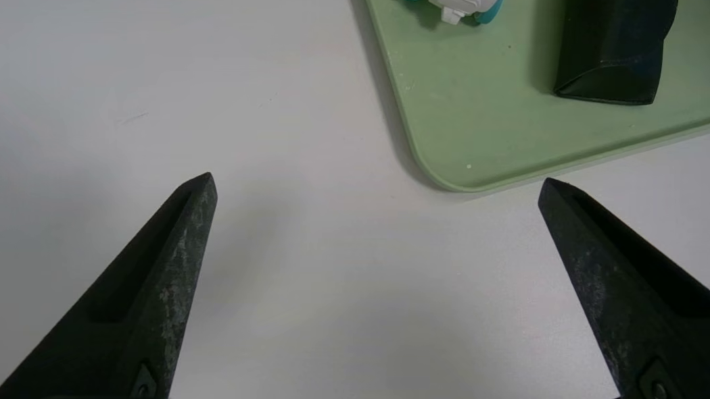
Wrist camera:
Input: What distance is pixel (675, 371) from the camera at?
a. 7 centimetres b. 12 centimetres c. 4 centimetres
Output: a
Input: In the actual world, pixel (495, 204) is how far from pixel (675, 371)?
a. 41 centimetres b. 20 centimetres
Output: b
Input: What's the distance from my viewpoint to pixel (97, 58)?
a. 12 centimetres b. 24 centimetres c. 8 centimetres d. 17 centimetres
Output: b
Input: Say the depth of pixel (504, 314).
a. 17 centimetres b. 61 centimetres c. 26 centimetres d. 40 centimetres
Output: c
